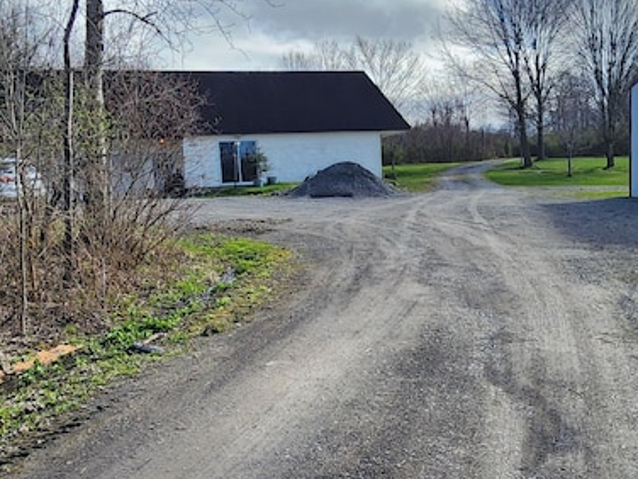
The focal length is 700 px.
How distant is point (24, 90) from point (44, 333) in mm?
2593

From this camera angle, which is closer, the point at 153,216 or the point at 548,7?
the point at 153,216

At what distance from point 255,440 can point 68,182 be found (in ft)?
17.0

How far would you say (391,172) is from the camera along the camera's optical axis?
145ft

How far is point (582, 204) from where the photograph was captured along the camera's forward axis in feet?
65.9

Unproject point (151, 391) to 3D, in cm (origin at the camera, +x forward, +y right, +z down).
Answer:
(526, -122, 112)

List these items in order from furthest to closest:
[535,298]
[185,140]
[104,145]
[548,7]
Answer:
[548,7], [185,140], [104,145], [535,298]

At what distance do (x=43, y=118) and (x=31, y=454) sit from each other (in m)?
4.57

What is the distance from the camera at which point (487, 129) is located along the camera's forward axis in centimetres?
6144

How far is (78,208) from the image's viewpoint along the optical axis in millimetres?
8550

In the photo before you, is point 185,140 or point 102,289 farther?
point 185,140

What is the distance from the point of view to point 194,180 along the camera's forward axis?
462 inches

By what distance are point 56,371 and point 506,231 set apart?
941 centimetres

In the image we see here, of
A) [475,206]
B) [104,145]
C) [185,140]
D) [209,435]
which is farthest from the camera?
[475,206]

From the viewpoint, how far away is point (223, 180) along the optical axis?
33.7 meters

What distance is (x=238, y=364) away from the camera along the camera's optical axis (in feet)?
18.9

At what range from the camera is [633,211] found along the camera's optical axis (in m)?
17.6

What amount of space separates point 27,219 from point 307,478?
522 centimetres

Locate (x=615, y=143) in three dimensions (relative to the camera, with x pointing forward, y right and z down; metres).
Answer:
(50.33, 21.81, -7.08)

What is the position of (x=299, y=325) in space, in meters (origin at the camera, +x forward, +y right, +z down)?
(6.88, -0.18, 0.84)

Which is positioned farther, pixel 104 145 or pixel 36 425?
pixel 104 145

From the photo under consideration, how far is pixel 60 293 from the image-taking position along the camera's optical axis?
7.84m

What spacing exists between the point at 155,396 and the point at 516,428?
2.58 metres
